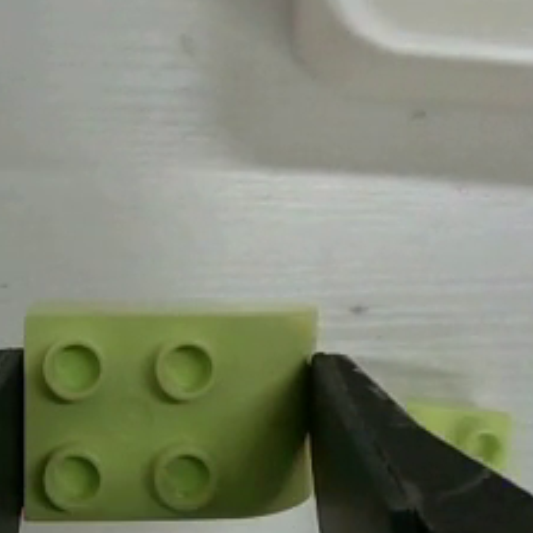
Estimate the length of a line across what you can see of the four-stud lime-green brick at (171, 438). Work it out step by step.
Real span ~ 3.1 cm
Endpoints: (171, 310), (171, 519)
Apparent span = 519 - 310 = 209 px
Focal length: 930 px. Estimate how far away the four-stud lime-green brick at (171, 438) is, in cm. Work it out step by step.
Distance from the camera = focal length * real span / apparent span = 930 * 3.1 / 209 = 13.8 cm
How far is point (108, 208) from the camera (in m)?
0.210
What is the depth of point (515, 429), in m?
0.224
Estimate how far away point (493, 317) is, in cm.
22.4
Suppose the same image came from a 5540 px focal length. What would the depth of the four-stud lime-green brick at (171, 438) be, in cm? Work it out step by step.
Distance from the camera = focal length * real span / apparent span = 5540 * 3.1 / 209 = 82.2 cm
